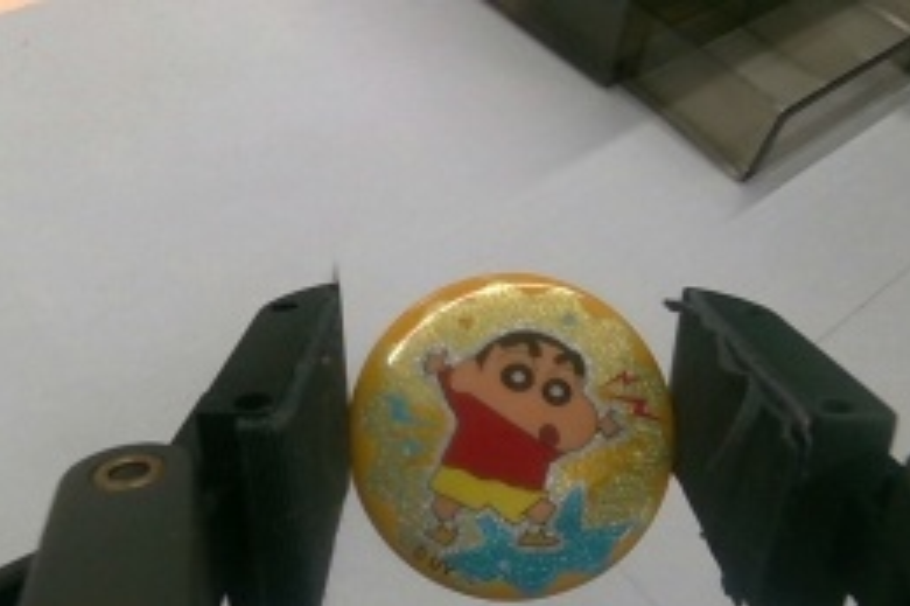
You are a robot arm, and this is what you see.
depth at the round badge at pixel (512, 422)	9.2 centimeters
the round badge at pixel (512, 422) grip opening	3.9 centimeters
